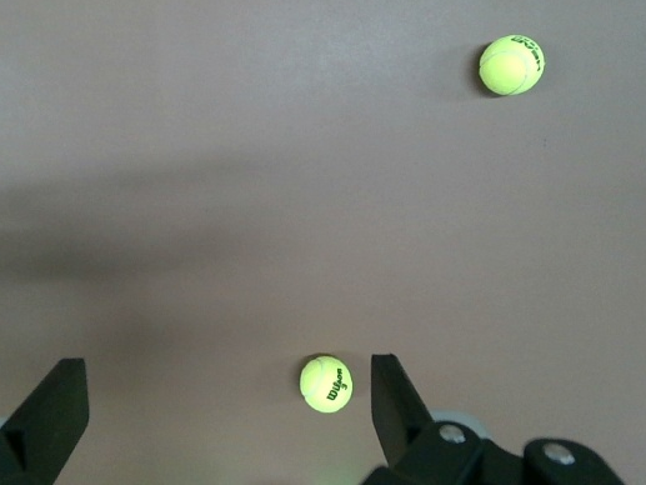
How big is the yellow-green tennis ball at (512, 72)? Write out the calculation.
Real size ≈ 6.5 cm
Opposite edges: (512, 35), (512, 94)
Size in the image = 94 − 35 = 59 px
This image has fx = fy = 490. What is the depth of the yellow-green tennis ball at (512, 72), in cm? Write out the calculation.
Depth = focal length × real size / size in the image = 490 × 6.5 / 59 = 54.0 cm
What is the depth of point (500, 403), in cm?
67.7
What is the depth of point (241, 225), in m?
0.63
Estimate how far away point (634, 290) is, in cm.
64.0
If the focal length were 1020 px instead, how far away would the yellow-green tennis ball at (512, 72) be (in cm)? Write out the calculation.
Depth = focal length × real size / size in the image = 1020 × 6.5 / 59 = 112.4 cm
